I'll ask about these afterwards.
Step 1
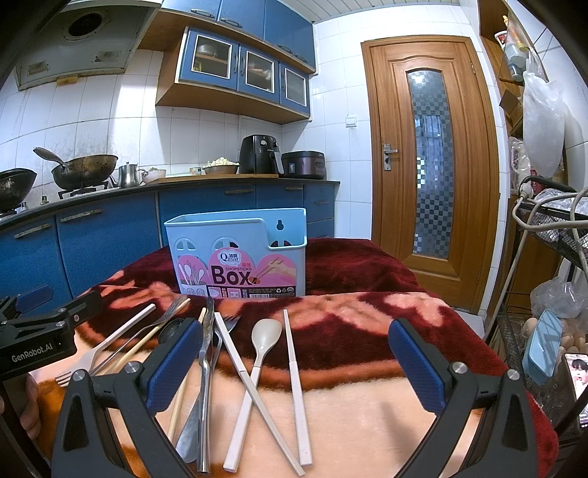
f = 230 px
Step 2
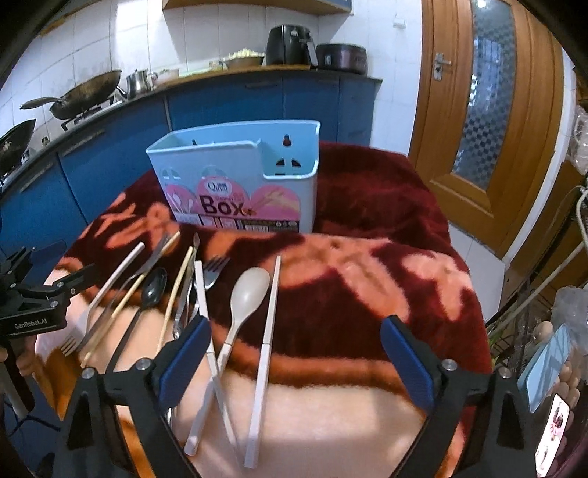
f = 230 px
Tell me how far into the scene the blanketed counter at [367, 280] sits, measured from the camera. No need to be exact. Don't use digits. nineteen centimetres
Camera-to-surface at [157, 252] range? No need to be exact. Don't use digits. twenty-one centimetres
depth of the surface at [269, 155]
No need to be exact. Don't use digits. twenty-four centimetres
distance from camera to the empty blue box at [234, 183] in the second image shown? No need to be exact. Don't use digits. twenty-one centimetres
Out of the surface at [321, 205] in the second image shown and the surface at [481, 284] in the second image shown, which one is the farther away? the surface at [481, 284] in the second image shown
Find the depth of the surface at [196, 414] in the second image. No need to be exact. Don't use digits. eleven centimetres
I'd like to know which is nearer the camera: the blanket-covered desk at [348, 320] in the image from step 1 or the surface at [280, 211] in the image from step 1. the blanket-covered desk at [348, 320] in the image from step 1
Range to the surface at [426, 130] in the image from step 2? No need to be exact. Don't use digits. one hundred two centimetres
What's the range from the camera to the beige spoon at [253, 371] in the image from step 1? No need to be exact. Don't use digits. fifteen centimetres
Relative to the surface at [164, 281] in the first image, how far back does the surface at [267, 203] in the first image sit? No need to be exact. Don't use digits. seventy-three centimetres
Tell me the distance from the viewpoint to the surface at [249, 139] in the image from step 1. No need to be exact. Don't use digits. one hundred twenty-two centimetres
